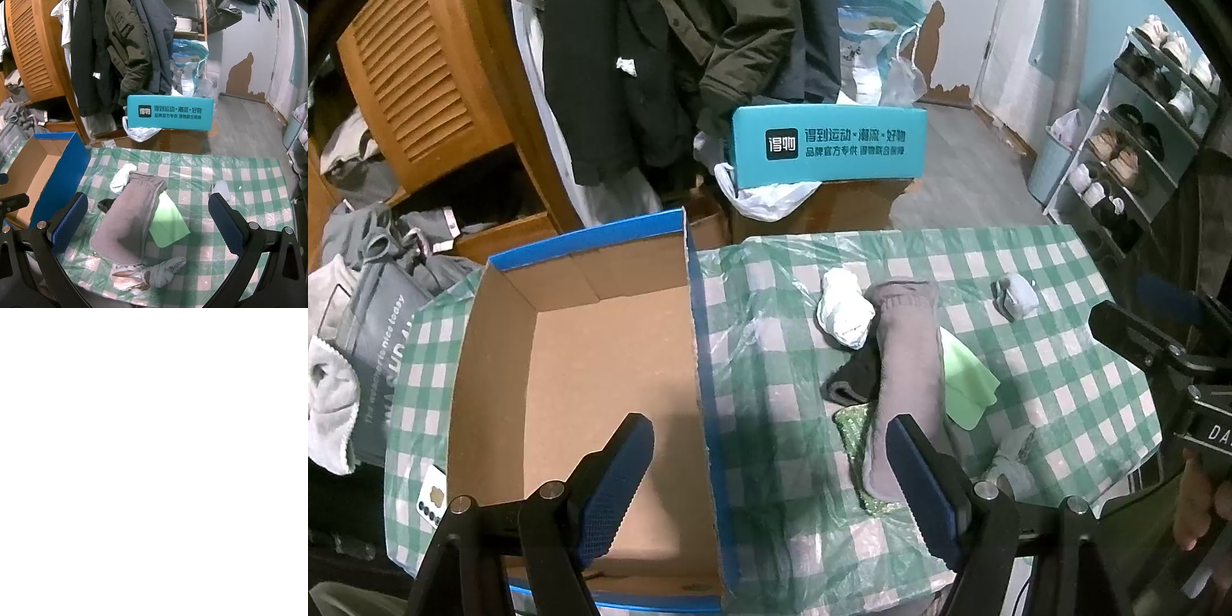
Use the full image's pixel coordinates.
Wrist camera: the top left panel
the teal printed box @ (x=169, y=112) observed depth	55.2 cm
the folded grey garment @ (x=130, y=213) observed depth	26.0 cm
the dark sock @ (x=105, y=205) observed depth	29.6 cm
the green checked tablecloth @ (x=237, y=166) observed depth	37.2 cm
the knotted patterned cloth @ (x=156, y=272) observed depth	19.3 cm
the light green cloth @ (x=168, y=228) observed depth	29.7 cm
